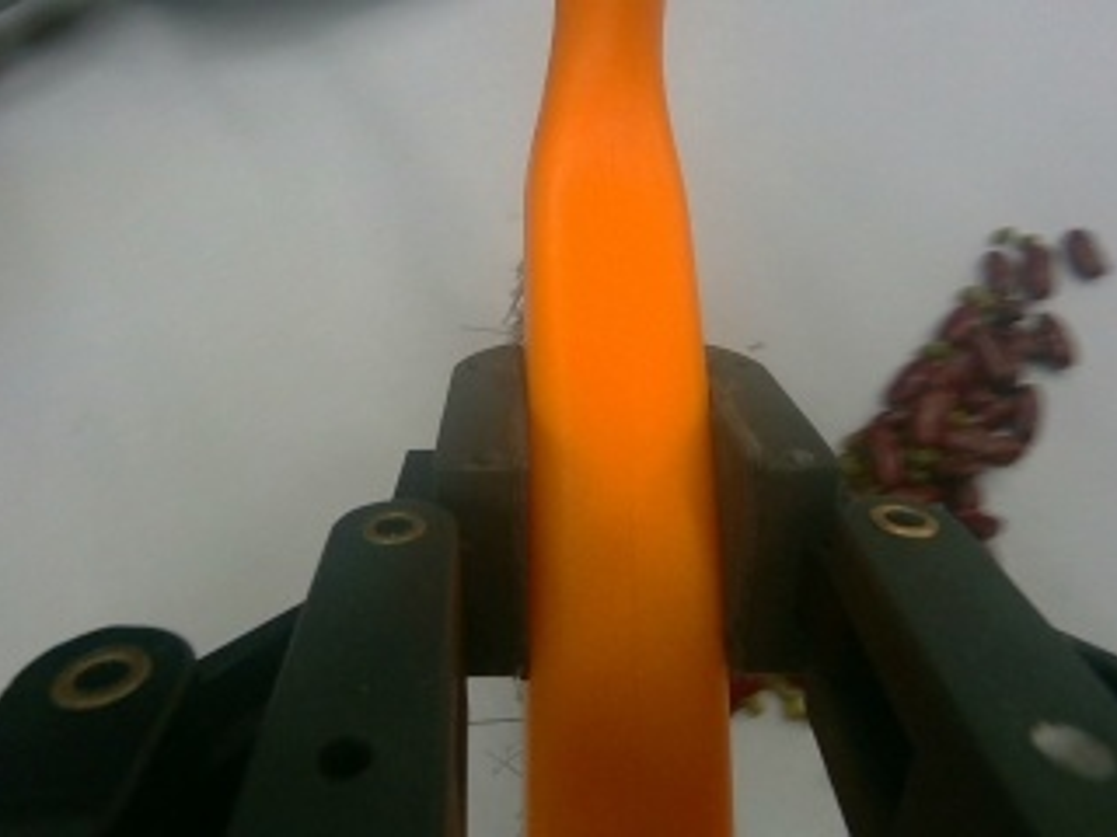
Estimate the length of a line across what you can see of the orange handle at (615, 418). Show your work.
Actual size ≈ 1.9 cm
Edges: (532, 418), (706, 418)
Apparent size = 706 - 532 = 174 px
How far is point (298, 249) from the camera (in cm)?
23.5
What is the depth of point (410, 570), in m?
0.066
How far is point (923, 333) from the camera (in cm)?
20.1
